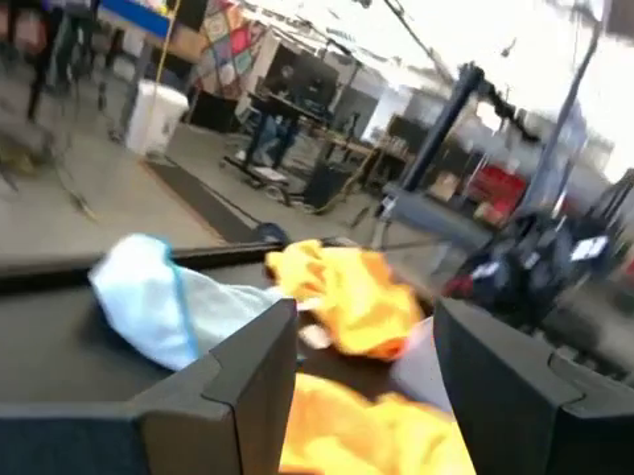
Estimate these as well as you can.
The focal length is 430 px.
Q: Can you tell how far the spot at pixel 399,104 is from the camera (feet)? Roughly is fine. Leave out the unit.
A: 19
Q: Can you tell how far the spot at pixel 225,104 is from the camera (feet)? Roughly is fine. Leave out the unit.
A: 20
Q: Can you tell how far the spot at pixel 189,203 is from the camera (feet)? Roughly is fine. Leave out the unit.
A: 11
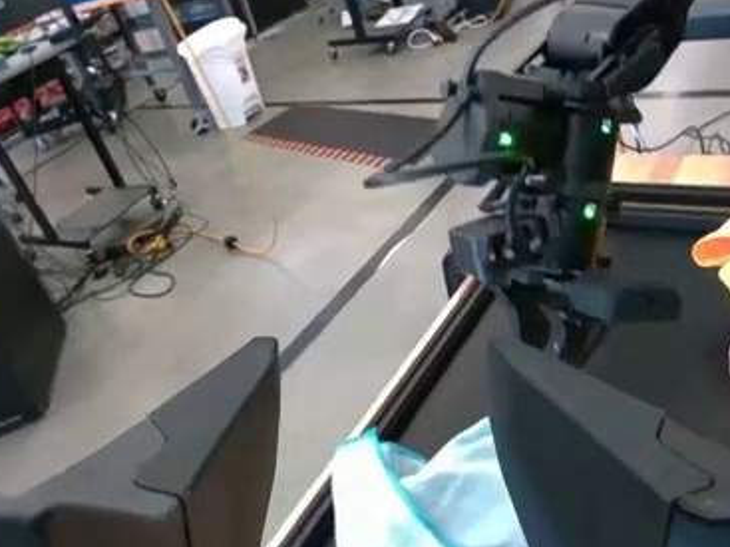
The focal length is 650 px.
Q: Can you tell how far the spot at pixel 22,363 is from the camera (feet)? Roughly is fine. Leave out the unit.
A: 7
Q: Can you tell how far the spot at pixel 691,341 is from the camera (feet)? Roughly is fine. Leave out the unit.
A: 2
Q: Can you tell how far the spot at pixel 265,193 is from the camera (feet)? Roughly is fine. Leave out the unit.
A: 11
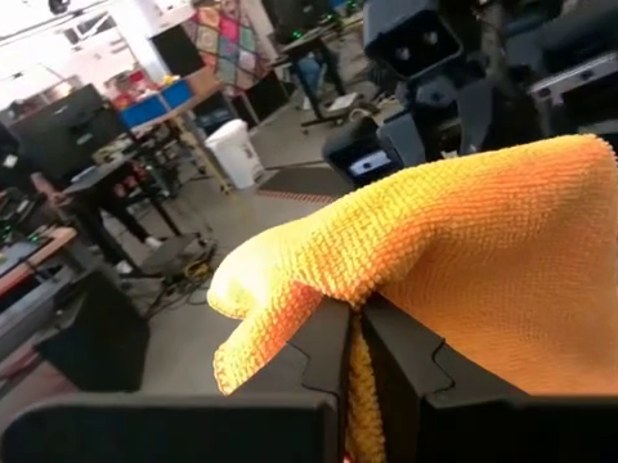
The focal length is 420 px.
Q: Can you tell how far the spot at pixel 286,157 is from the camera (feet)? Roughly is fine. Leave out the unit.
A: 15
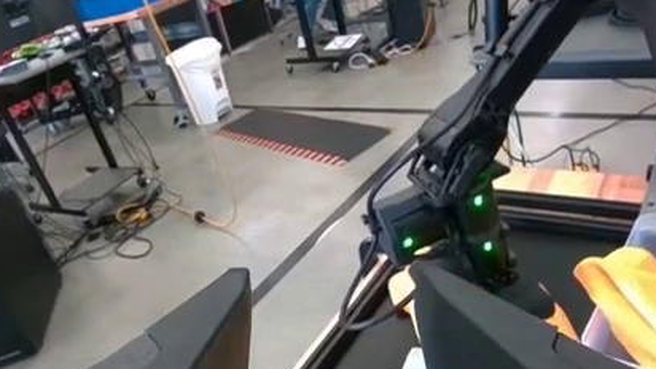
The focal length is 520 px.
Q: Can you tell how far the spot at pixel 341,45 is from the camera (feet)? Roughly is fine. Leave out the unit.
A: 17
